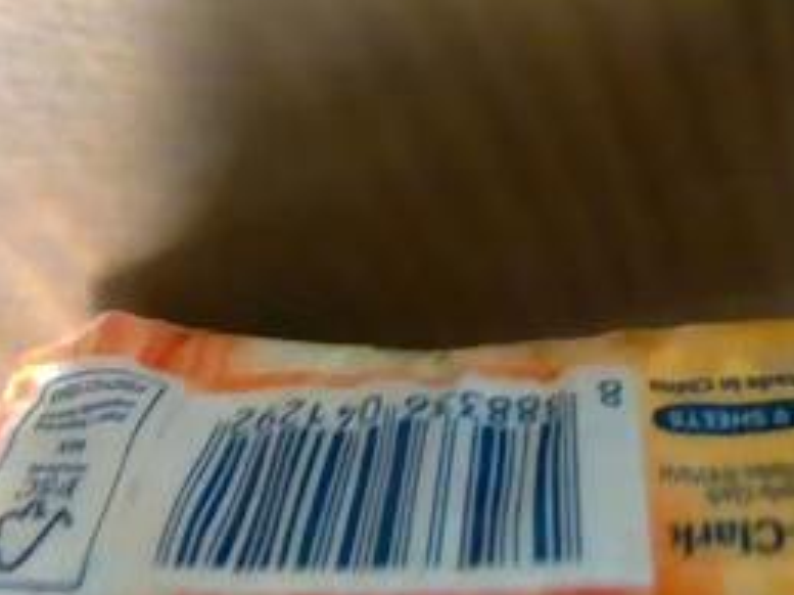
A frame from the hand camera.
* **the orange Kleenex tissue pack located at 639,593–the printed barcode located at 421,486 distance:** 0.015 m.
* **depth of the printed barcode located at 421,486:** 0.059 m.
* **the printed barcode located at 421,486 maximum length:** 0.024 m.
